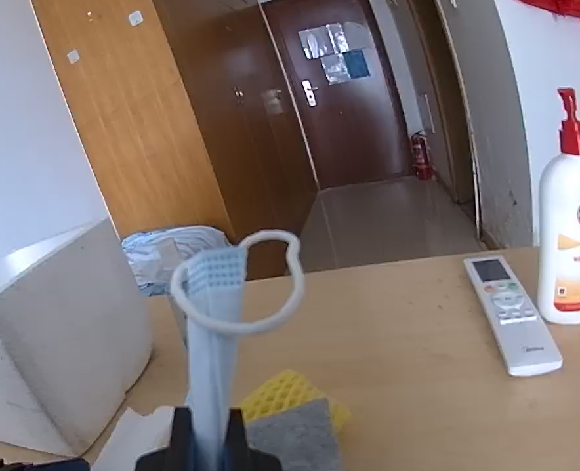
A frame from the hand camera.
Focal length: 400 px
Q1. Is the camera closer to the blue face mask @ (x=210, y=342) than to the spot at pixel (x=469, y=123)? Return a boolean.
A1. True

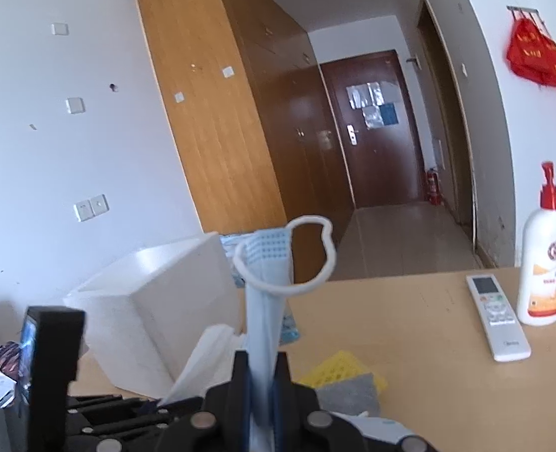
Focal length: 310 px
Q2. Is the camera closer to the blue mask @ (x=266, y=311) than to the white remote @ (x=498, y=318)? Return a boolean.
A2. True

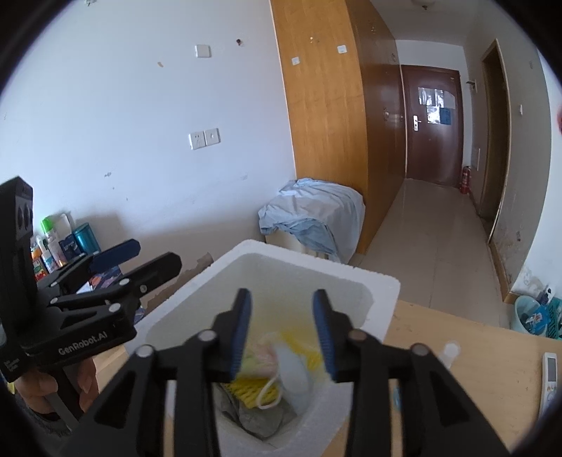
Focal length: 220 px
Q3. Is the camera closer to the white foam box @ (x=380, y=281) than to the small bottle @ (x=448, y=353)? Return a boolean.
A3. True

